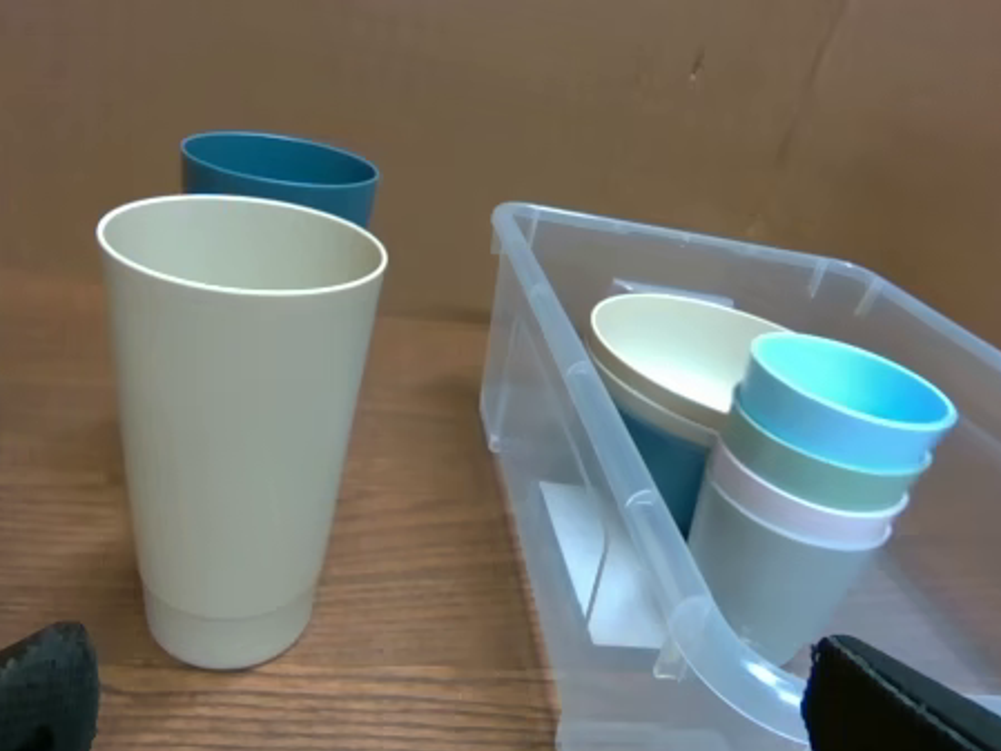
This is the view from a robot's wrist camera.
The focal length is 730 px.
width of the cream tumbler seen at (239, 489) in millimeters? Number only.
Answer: 74
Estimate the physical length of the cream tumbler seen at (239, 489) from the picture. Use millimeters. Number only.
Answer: 176
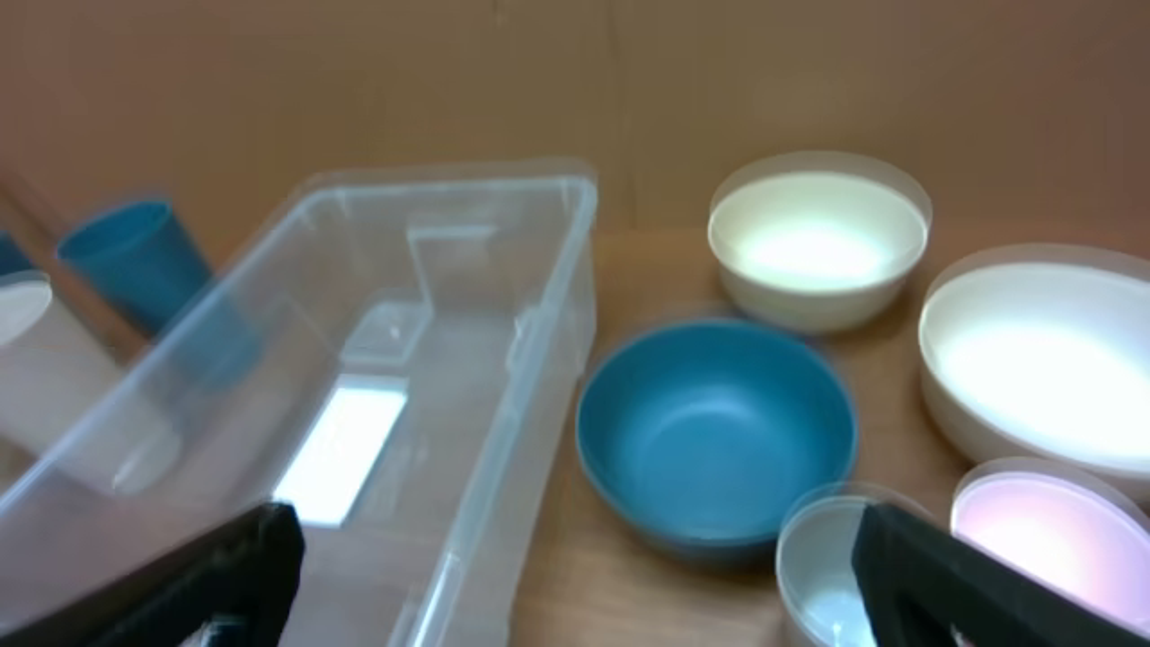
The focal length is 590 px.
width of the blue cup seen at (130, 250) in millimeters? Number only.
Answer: 76
